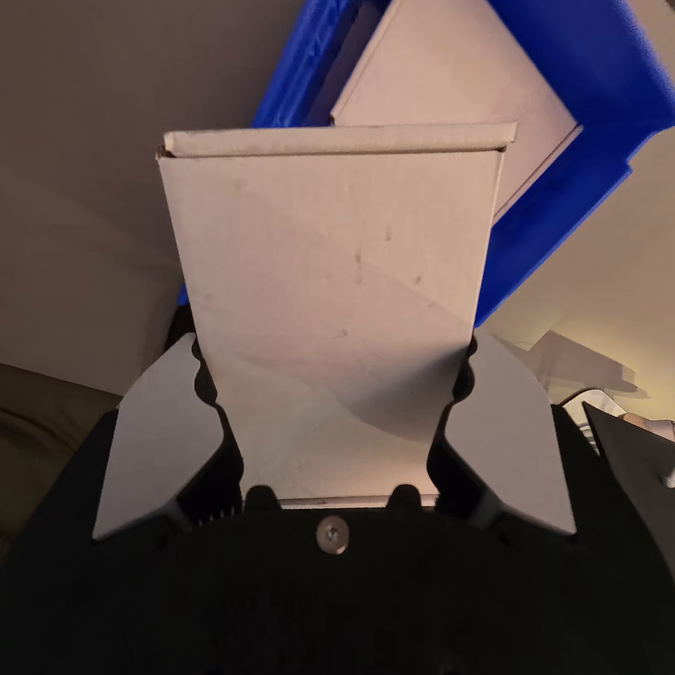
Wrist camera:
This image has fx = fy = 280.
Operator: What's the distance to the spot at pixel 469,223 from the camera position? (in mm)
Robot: approx. 90mm
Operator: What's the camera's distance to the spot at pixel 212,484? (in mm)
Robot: approx. 67mm
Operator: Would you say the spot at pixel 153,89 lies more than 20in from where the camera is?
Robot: no
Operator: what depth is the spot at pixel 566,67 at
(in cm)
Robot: approx. 18.4cm
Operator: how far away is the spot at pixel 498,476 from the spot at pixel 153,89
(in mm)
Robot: approx. 332mm
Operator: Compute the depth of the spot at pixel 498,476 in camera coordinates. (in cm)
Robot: approx. 6.3cm
